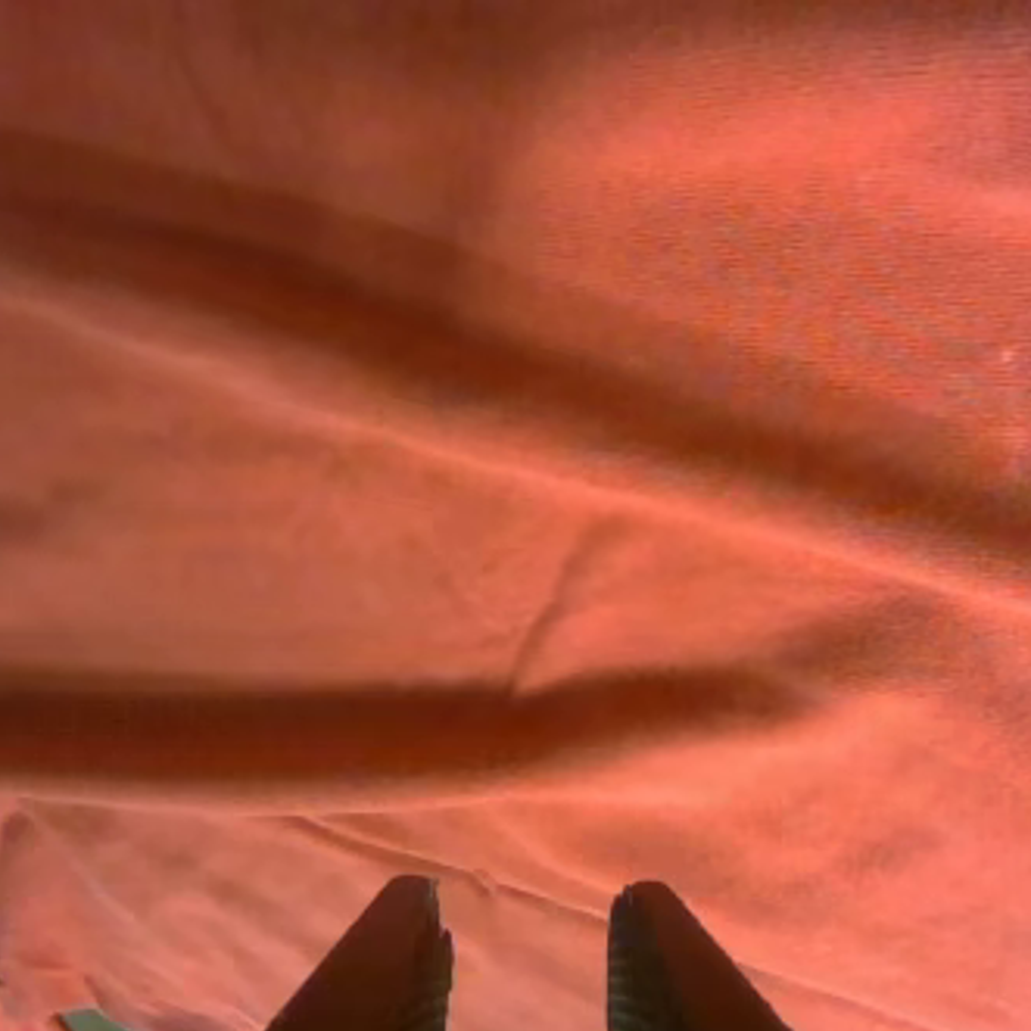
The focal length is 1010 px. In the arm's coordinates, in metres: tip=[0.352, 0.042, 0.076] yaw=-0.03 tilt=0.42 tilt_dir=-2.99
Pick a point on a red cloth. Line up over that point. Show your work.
Red cloth: pixel (543, 453)
Going straight down, the gripper lands at: (741, 541)
Gap right in the picture ≈ -0.034 m
Gap up in the picture ≈ 0.009 m
Picture right, in the arm's axes = (cos(yaw), sin(yaw)) = (cos(-0.03), sin(-0.03)) = (1.000, -0.030)
Picture up, in the arm's axes = (-sin(yaw), cos(yaw)) = (0.030, 1.000)
Move = gap right × picture right + gap up × picture up = -0.034 × (1.000, -0.030) + 0.009 × (0.030, 1.000) = (-0.034, 0.010) m
Goal = tip + move = (0.352, 0.042) + (-0.034, 0.010) = (0.318, 0.052) m
Distance to move = √((-0.034)² + 0.010²) = 0.035 m
Lined up already (within 0.02 m)? 0.035 ≥ 0.02, so no
